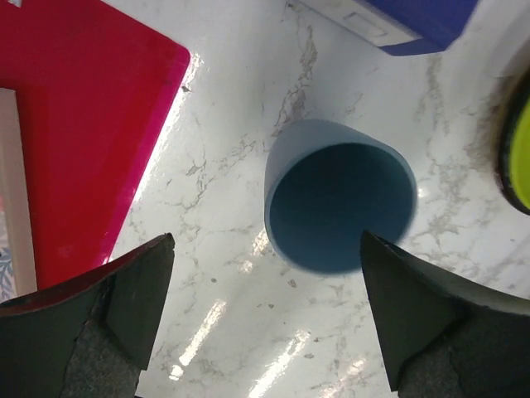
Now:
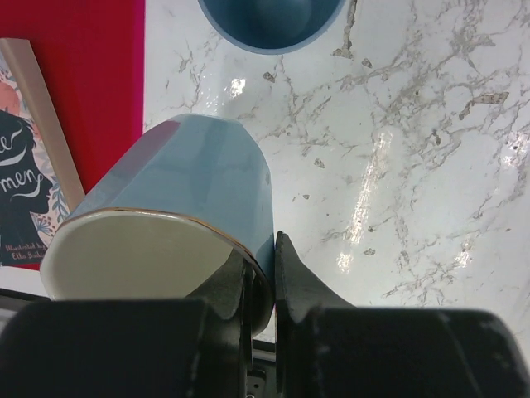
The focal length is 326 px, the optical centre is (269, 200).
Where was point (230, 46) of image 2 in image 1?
[247, 169]
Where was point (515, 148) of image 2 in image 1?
hidden
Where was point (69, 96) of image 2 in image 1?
[48, 159]
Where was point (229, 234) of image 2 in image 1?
moved
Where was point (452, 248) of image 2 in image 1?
[374, 363]
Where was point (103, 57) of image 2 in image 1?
[105, 136]
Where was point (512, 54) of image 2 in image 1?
[466, 243]
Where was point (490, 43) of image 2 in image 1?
[456, 232]
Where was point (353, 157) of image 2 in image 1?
[323, 285]
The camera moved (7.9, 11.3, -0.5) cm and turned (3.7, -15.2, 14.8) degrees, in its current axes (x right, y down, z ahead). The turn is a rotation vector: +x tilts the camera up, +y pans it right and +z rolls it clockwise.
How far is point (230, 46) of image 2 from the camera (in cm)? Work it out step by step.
Same point in image 1: (247, 169)
Lens distortion: small
With the camera's turn undone = (247, 169) rotated by (-3.7, 15.2, -14.8) degrees = (329, 185)
Shift in y = 185 − 46 = 139 px
Pixels from centre = 185 − 200 = -15 px
Depth = (focal length × move down − pixels from centre × move ahead) ÷ shift = (326 × 11.3 − (-15) × (-0.5)) ÷ 139 = (3683.8 − 7.5) ÷ 139 = 3676.3 ÷ 139 = 26.4 cm
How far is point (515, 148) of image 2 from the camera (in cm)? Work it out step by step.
Same point in image 1: hidden, so can't triangulate
Depth ≈ 27.5 cm
